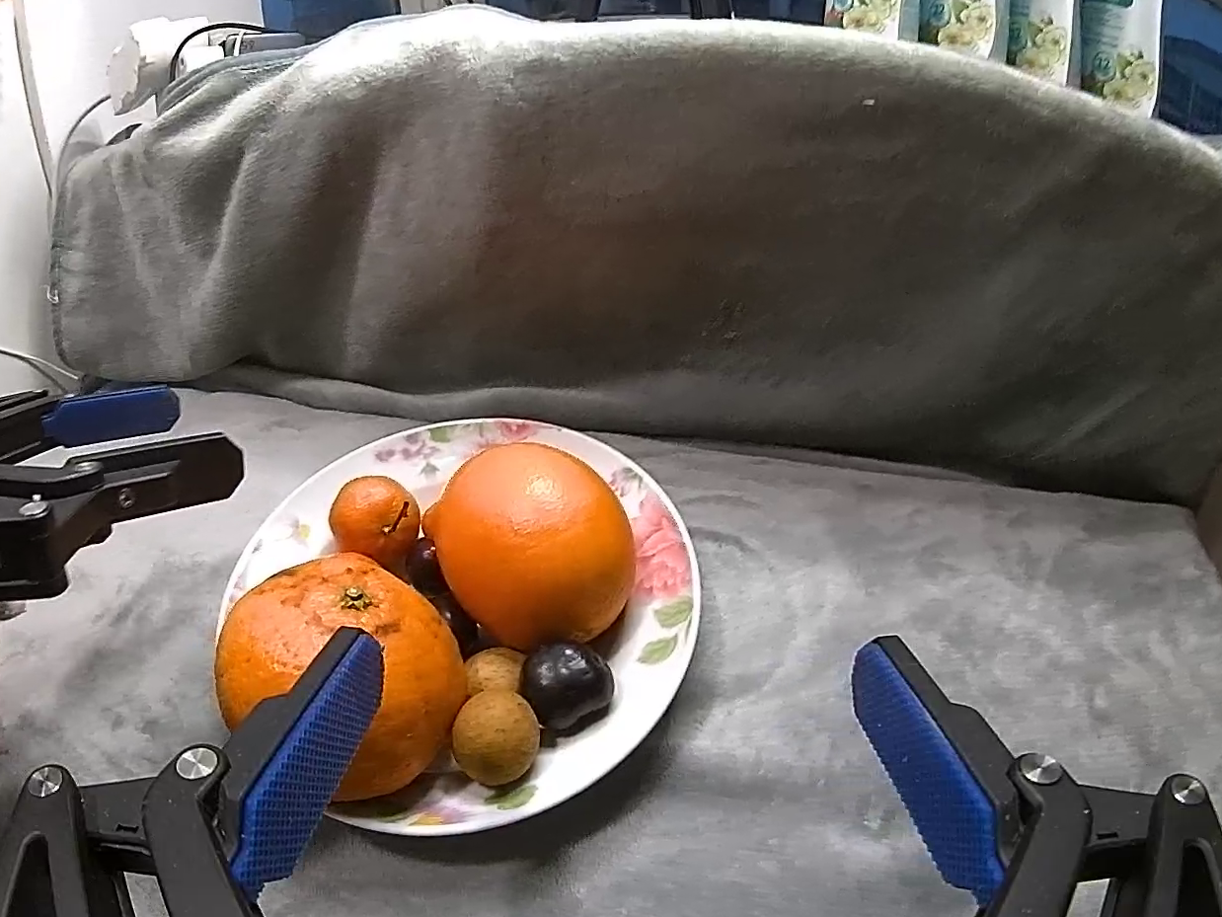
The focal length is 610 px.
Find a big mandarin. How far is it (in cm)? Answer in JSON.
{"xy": [529, 534], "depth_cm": 17.5}
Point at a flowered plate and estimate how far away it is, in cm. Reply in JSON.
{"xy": [649, 649], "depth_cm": 18.5}
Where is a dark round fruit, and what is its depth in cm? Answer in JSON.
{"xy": [568, 685], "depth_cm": 16.4}
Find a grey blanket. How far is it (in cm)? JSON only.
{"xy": [836, 240], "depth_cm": 22.0}
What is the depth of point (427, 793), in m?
0.151
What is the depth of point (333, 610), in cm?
14.1
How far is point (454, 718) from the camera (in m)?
0.154
